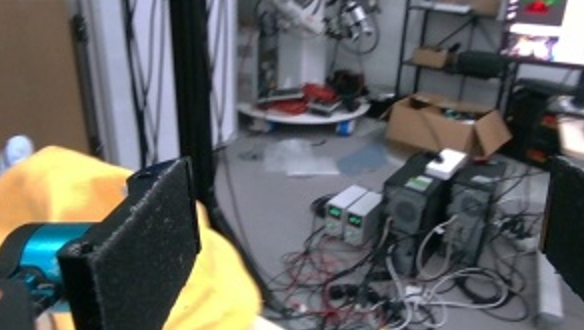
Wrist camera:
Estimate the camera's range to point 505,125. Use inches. 101.4
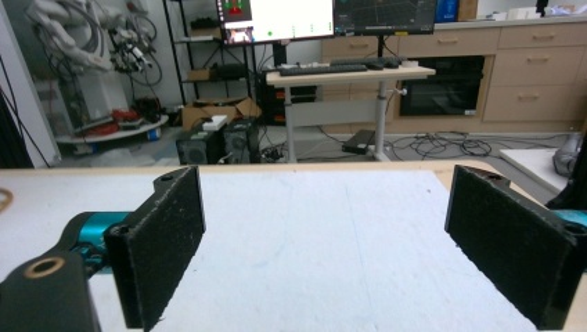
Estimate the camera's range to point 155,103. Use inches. 123.7
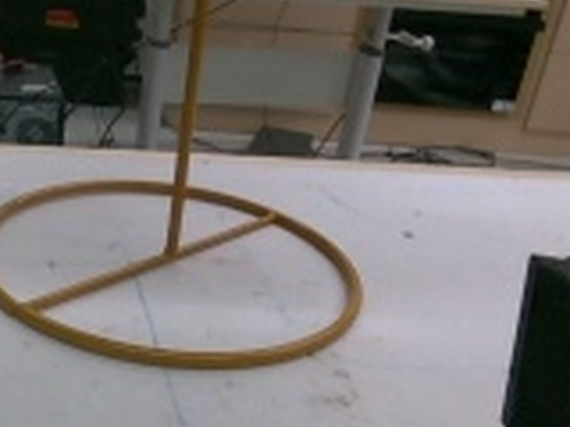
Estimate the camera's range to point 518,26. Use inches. 119.5
